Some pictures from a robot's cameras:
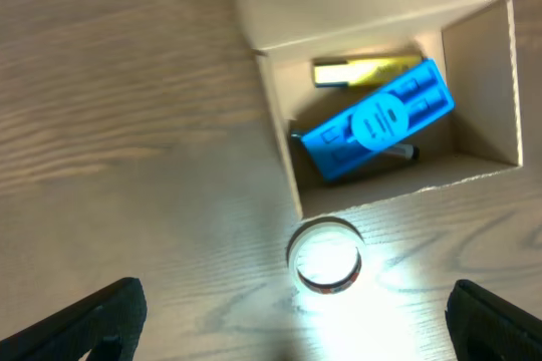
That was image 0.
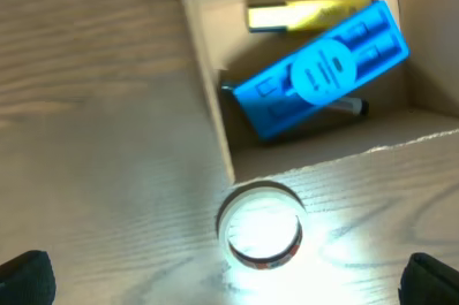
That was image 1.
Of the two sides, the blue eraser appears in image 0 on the right.
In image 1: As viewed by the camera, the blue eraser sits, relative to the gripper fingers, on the right.
